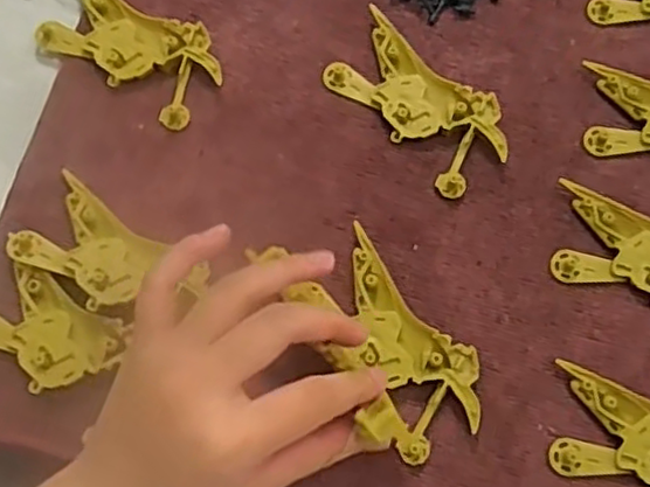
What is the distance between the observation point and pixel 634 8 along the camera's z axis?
399 millimetres

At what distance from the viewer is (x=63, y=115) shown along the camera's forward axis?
38.9 centimetres

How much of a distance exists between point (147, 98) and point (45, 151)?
0.188 ft

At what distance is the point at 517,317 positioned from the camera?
1.192 feet

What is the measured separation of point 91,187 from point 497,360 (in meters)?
0.215

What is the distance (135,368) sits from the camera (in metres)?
0.296

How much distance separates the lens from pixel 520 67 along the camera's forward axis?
0.397 meters

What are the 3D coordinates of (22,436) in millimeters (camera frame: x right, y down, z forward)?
(-133, 85, 347)

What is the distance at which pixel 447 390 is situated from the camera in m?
0.348

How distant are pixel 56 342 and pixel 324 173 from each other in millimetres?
149

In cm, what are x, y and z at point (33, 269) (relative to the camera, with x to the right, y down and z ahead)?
(-13.6, 1.1, 36.4)

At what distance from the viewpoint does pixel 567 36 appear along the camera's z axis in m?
0.402

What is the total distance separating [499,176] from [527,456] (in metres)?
0.135

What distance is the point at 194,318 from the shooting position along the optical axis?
29.1cm

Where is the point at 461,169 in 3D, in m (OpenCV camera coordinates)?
(0.070, -0.038, 0.382)

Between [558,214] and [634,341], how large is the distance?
71mm

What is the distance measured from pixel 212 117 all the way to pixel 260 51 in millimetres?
44

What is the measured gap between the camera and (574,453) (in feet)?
1.129
